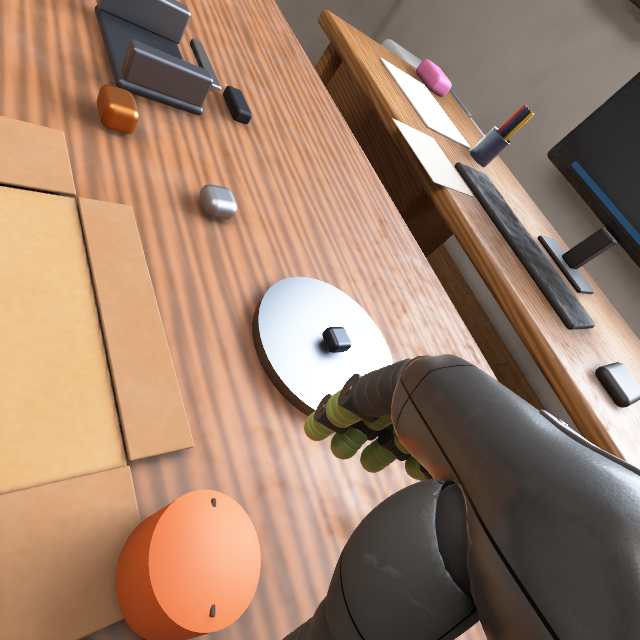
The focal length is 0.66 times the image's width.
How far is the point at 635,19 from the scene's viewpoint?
2073 millimetres

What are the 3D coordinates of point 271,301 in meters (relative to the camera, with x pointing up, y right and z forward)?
(0.017, -0.045, 0.397)

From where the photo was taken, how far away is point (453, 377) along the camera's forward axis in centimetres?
11.9

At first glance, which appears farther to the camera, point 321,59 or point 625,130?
point 321,59

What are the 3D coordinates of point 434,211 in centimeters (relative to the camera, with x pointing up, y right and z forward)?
(43.4, 45.8, 171.1)

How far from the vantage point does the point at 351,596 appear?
3.77 inches

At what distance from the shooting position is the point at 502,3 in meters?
2.550

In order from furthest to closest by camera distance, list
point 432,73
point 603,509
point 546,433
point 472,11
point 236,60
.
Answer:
point 472,11 > point 432,73 > point 236,60 > point 546,433 > point 603,509

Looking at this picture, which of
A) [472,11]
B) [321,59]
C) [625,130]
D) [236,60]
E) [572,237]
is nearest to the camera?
[236,60]

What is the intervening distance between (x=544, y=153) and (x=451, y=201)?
1809 mm

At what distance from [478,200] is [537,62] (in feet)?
6.307

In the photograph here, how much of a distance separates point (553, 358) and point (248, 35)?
0.820 meters

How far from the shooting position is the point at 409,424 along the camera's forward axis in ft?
0.389

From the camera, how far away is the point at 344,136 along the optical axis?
0.759 m

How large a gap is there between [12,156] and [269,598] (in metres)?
0.364

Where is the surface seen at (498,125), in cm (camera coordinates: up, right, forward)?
(116.9, 107.3, 257.5)

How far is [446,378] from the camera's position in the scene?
119 millimetres

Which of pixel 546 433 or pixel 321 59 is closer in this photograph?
pixel 546 433

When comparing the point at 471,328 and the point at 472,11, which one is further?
the point at 472,11

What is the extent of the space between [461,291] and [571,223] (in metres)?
0.672

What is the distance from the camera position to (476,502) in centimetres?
8.3

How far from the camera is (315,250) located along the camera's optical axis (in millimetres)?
507

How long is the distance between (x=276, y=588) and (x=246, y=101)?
598 millimetres
